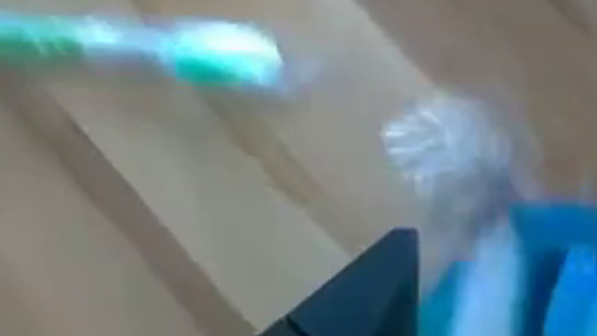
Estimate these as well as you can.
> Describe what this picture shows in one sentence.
A blurry close-up shows a long green and whitish object on a light brown surface with darker stripes, with a shiny clear crinkled thing and something blue on the right and part of a dark gripper at the bottom.
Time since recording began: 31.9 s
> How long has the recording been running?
31.9 s
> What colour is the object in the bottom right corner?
Mostly bright blue
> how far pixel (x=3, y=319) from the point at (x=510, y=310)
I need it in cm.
A straight line from pixel (x=3, y=319) to the point at (x=510, y=310) would be 15.8 cm long.
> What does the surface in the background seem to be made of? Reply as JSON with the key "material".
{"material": "wood"}
